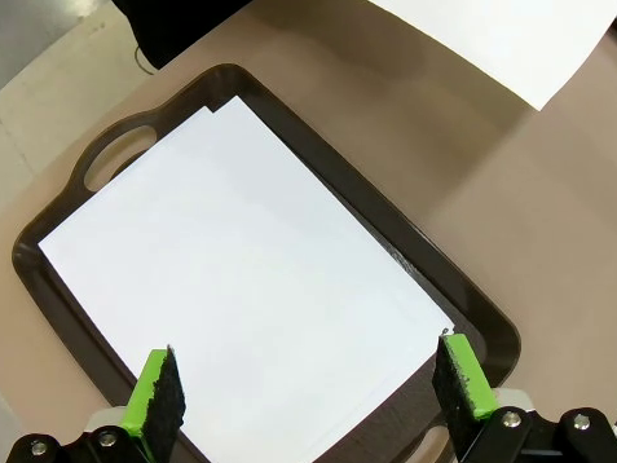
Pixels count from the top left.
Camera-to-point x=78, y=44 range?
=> 150.8 cm
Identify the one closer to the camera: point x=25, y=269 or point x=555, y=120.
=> Point x=25, y=269
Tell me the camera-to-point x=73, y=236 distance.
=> 40.1 cm
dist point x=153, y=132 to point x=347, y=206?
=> 19.9 cm
